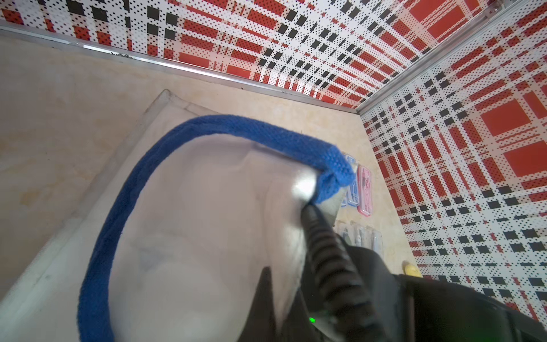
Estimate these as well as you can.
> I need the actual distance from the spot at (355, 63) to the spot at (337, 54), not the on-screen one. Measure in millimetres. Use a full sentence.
The vector from the spot at (355, 63) to the spot at (337, 54) has a length of 90 millimetres.
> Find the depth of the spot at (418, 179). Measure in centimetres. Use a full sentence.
The estimated depth of the spot at (418, 179) from the camera is 70.2 centimetres.
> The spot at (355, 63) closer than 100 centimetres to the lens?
yep
